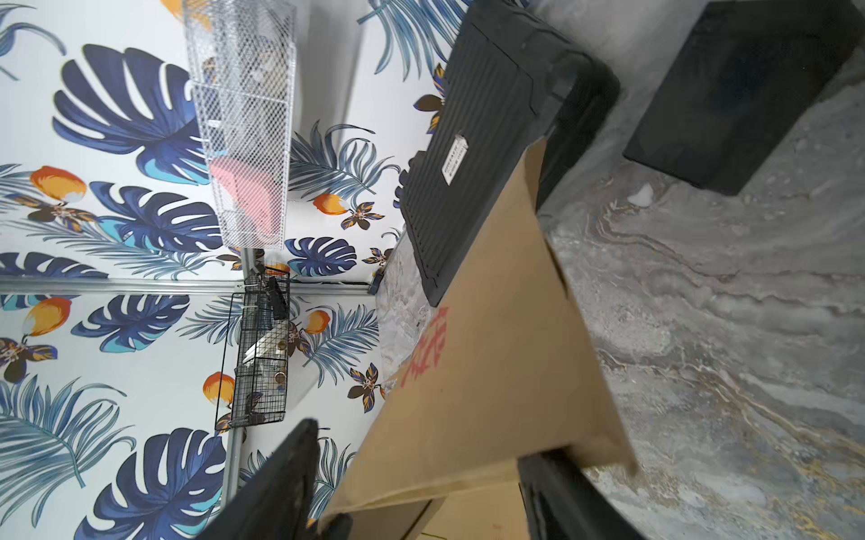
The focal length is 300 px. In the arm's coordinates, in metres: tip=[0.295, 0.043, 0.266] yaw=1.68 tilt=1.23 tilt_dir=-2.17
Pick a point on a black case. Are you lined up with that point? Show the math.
Black case: at (527, 88)
Where the gripper would land if it went straight down: (775, 383)
Offset right in the picture ≈ -0.116 m
Offset up in the picture ≈ 0.267 m
Picture right, in the arm's axes = (cos(yaw), sin(yaw)) = (cos(1.68), sin(1.68)) = (-0.109, 0.994)
Picture up, in the arm's axes = (-sin(yaw), cos(yaw)) = (-0.994, -0.109)
Move = offset right · picture right + offset up · picture up = -0.116 · (-0.109, 0.994) + 0.267 · (-0.994, -0.109) = (-0.253, -0.144) m
Goal = tip + move = (0.295, 0.043) + (-0.253, -0.144) = (0.042, -0.101) m
Length of the move = √((-0.253)² + (-0.144)²) = 0.291 m
Lined up (within 0.02 m)? 0.291 ≥ 0.02, so no
